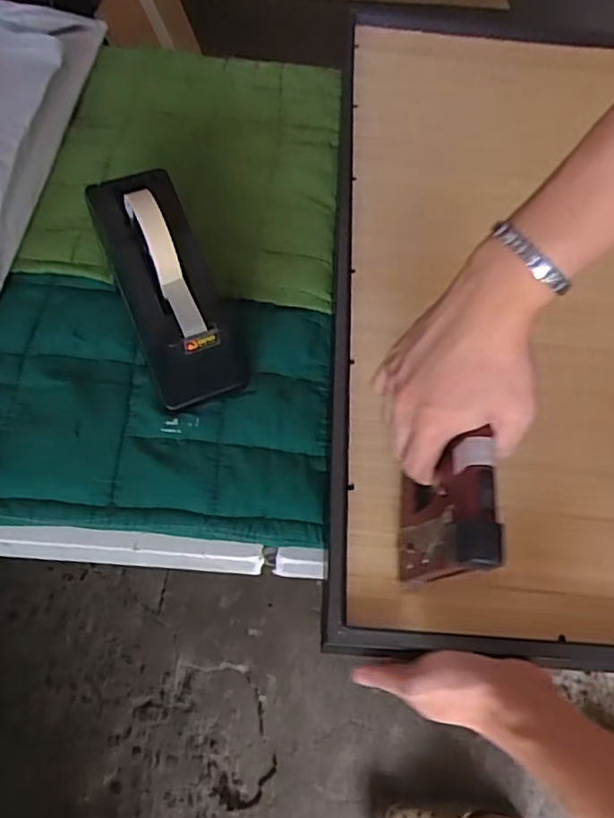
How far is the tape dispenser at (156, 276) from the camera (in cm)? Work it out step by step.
Edges: (125, 176), (212, 398)
True span ≈ 20.8 cm
Apparent span = √((212 - 125)² + (398 - 176)²) = 238 px
Focal length ≈ 640 px
Distance from the camera = focal length × true span / apparent span = 640 × 20.8 / 238 = 55.9 cm
